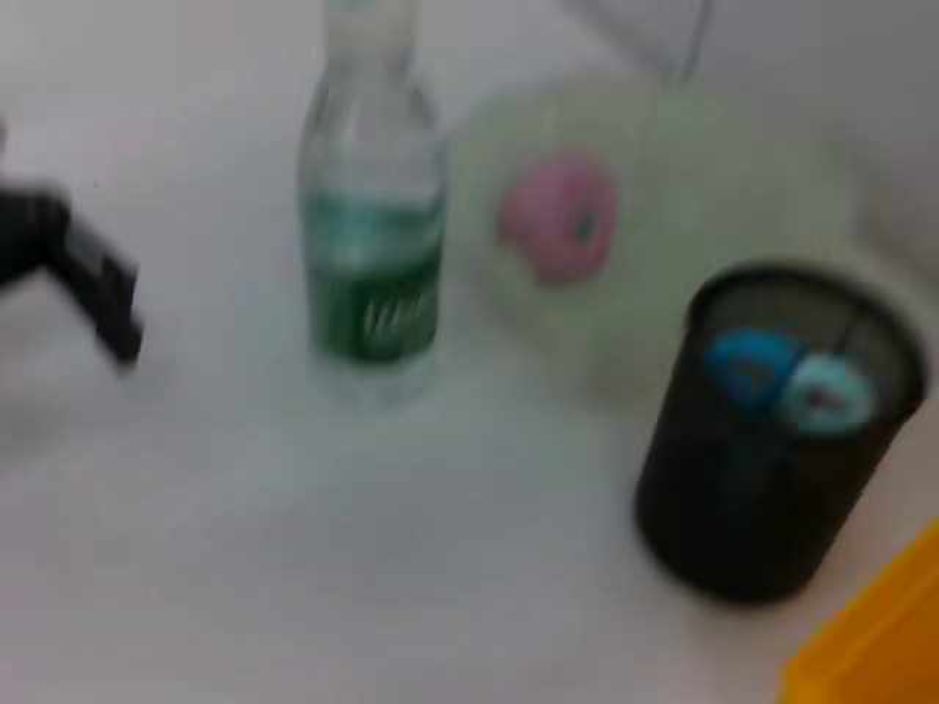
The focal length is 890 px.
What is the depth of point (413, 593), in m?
0.353
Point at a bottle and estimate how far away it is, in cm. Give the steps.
Pixel: (370, 150)
Edges: (301, 202), (443, 202)
Apparent span = 443 - 301 = 142 px
Actual span ≈ 5.8 cm
Distance = focal length * actual span / apparent span = 890 * 5.8 / 142 = 36.4 cm
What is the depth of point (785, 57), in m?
0.555
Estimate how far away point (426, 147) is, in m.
0.348
